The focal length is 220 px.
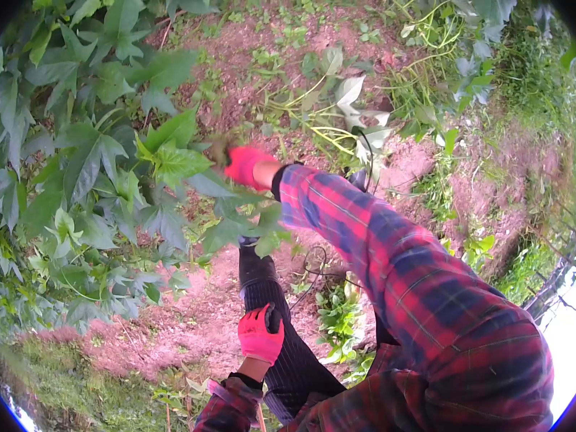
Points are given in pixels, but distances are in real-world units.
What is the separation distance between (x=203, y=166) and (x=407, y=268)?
259 mm

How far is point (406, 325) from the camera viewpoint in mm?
160

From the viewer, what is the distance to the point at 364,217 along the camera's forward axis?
0.777 feet

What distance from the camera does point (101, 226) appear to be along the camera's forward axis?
27.9cm

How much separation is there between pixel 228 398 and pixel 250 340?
14.0 centimetres

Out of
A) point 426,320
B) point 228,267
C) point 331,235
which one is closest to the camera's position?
point 426,320

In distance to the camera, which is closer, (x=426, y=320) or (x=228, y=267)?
(x=426, y=320)

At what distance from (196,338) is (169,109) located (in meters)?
1.197

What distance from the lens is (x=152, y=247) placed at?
0.602 metres

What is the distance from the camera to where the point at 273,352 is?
15.58 inches

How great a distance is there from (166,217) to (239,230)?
6.22 inches

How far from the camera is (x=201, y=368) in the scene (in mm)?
1039

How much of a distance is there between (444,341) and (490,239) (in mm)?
1095

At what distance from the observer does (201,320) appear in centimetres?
98.8

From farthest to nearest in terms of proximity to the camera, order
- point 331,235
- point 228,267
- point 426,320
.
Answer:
point 228,267 → point 331,235 → point 426,320

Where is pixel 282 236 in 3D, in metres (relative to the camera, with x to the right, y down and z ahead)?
(-0.012, 0.050, 0.537)

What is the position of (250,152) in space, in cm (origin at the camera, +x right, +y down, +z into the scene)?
(-7.1, -11.9, 39.8)

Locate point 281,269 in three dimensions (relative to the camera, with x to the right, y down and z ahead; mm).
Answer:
(-28, 230, 938)

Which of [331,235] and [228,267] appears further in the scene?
[228,267]

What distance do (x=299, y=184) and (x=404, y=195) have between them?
78.6 cm

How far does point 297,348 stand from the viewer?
0.441m

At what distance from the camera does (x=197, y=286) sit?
94.4cm
